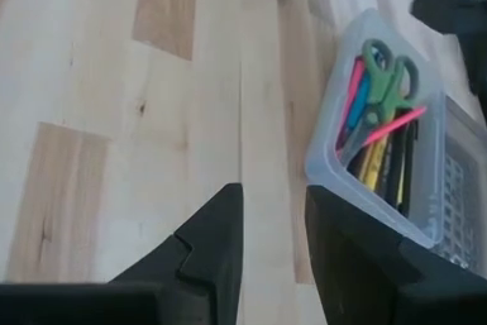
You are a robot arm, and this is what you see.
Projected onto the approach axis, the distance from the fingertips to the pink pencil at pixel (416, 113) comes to 32 cm.
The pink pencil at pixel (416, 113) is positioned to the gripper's right.
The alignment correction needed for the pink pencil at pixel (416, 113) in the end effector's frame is 18 cm to the right and 8 cm down.
